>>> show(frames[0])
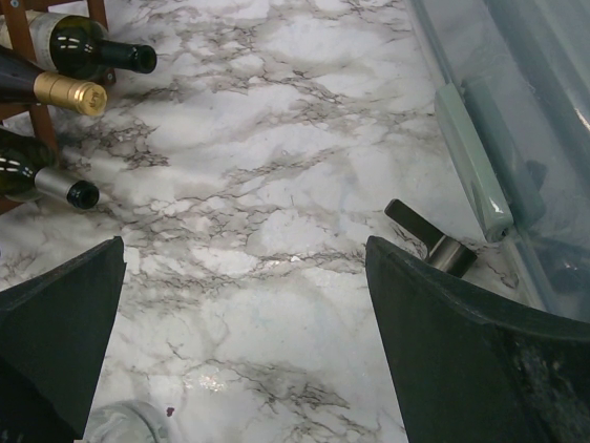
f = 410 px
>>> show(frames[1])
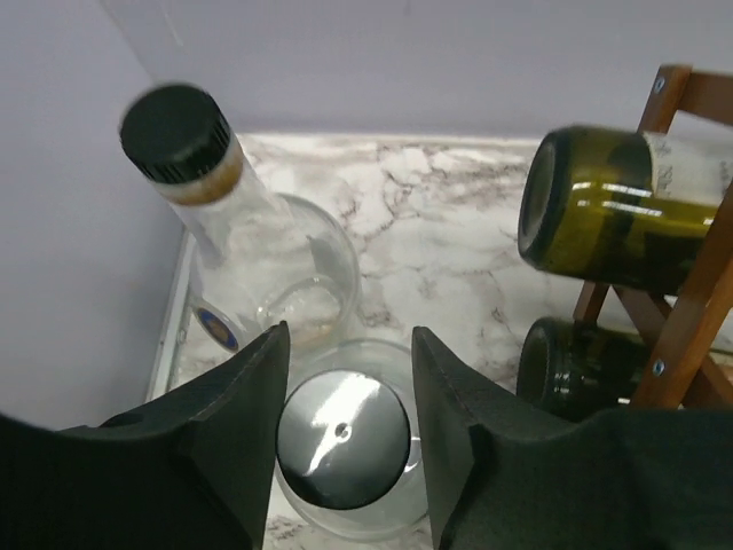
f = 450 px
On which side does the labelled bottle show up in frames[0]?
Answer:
Left.
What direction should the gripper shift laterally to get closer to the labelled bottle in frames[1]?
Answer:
Right.
